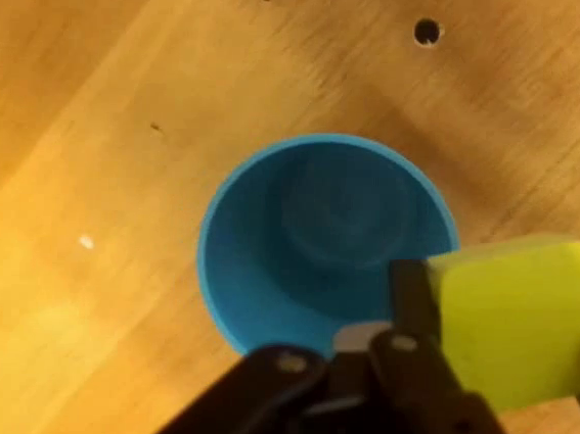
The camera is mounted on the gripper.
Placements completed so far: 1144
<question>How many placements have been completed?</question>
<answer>1144 placements have been completed so far.</answer>
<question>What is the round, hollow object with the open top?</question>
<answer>a blue cup</answer>
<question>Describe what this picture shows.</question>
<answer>A dark gripper and a bright yellow-green object are seen above a round blue container on a wooden surface.</answer>
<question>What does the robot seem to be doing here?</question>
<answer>moving a block over a cup</answer>
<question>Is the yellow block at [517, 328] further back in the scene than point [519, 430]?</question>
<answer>no</answer>
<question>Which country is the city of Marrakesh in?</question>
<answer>Marrakesh is in Morocco.</answer>
